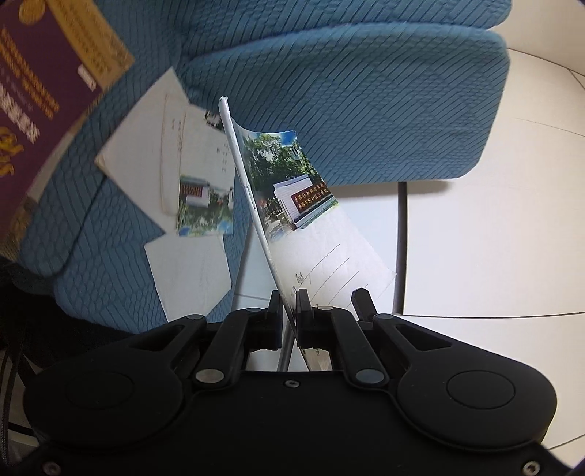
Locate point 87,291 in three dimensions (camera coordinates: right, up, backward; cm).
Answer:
(-23.0, -6.3, -23.5)

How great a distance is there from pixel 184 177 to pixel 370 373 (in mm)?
400

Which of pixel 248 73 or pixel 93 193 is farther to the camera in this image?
pixel 248 73

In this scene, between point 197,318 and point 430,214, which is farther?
point 430,214

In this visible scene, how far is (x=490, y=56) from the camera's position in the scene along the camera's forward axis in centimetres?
26.1

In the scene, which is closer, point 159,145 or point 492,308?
point 159,145

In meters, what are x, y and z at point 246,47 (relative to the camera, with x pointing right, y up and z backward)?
(-0.070, 0.273, -0.326)

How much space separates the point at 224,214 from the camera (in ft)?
1.70

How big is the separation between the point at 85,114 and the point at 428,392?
327mm

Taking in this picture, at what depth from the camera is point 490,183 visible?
58.6 centimetres

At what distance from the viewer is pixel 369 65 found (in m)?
0.33

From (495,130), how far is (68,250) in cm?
100.3

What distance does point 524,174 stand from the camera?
554 millimetres

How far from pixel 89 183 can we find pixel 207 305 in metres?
0.31

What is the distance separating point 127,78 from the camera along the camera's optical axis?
247 millimetres

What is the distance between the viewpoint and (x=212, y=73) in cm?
35.7

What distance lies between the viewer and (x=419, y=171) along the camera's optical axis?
53.2 cm
